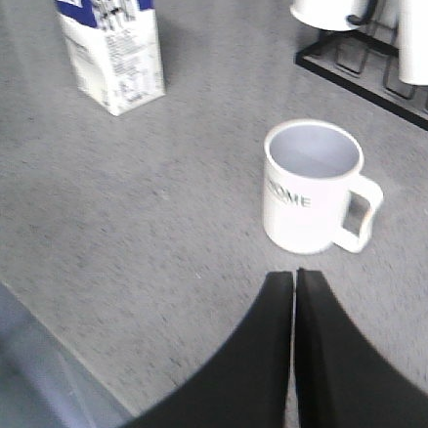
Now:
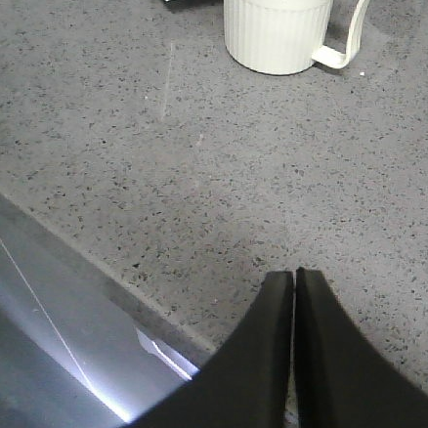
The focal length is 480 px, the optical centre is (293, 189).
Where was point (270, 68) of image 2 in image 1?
[298, 249]
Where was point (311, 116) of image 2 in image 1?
hidden
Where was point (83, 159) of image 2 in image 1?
[151, 337]
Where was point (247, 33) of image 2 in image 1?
[281, 226]
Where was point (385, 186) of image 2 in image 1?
hidden
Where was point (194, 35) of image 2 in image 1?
[240, 214]
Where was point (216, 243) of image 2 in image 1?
hidden
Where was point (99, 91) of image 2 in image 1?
[165, 271]
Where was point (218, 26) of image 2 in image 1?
[259, 205]
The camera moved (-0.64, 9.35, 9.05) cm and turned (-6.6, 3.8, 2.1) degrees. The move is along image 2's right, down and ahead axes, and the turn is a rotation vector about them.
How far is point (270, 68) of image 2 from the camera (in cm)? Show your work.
Same point in image 1: (298, 249)
Lens distortion: small
Corrected for the turn = (298, 249) rotated by (6.6, -3.8, -2.1) degrees = (267, 194)
Shift in y = 194 − 68 = 126 px
Pixels from centre = 194 − 189 = 5 px
Depth = (focal length × move down − pixels from centre × move ahead) / shift = (480 × 9.35 − 5 × 9.05) / 126 = (4488 − 45.25) / 126 = 4442.75 / 126 = 35.3 cm
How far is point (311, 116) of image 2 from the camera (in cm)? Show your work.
Same point in image 1: hidden, so can't triangulate
Depth by eye ≈ 33.5 cm
